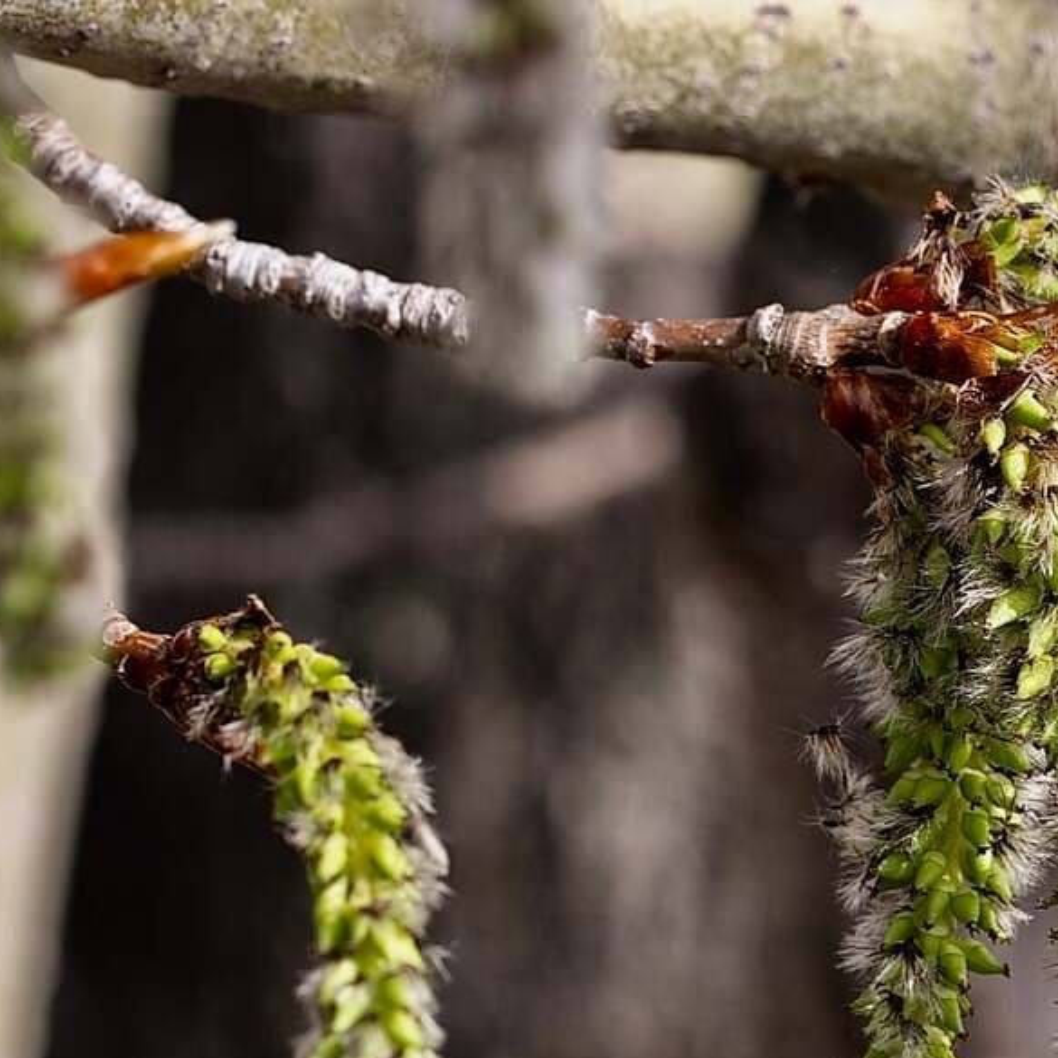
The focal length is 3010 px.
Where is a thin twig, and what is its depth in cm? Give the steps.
Location: (245, 259)
Edges: (18, 123), (462, 340)
Span in pixels = √((462 - 18)² + (340 - 123)²) = 494 px
Real span ≈ 2.6 cm
Distance from the camera = focal length × real span / span in pixels = 3010 × 2.6 / 494 = 15.8 cm
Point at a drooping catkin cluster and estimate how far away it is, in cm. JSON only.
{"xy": [1053, 599], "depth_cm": 14.4}
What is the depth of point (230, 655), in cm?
14.6
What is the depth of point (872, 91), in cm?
18.3
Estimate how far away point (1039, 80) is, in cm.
18.7
